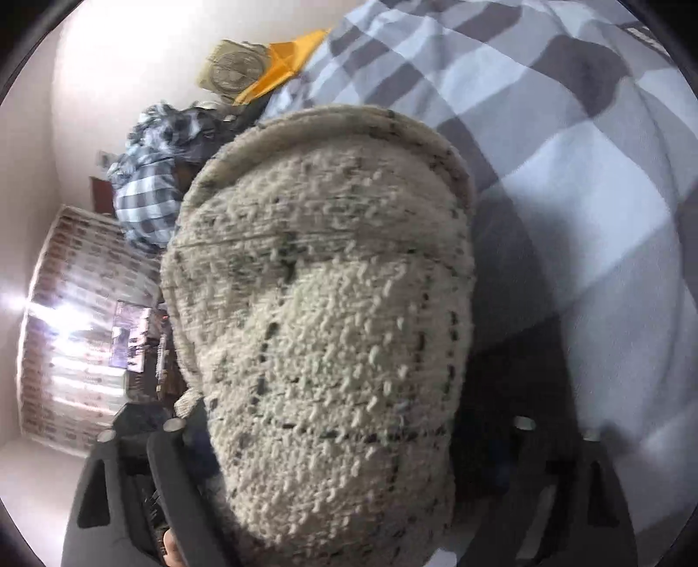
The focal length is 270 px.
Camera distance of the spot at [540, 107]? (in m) 0.138 m.
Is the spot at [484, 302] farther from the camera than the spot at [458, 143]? No.
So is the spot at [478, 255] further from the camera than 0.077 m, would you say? Yes.
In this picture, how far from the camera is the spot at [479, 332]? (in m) 0.169 m.
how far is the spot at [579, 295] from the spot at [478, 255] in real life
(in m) 0.081 m.
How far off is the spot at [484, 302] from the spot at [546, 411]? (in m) 0.087 m.
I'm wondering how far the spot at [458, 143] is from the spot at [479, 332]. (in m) 0.171 m.
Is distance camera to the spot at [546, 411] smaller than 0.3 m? Yes.
